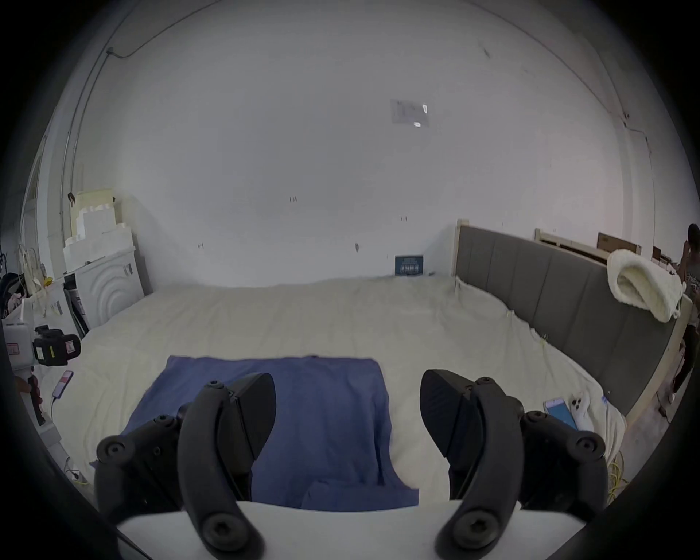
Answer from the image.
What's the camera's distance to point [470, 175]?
It's 1042 mm away.

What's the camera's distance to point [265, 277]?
It's 1178 mm away.

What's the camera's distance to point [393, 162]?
It's 1009 mm away.

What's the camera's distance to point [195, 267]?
It's 1124 mm away.

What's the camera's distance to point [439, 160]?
It's 1012 mm away.

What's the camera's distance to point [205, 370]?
It's 455 mm away.

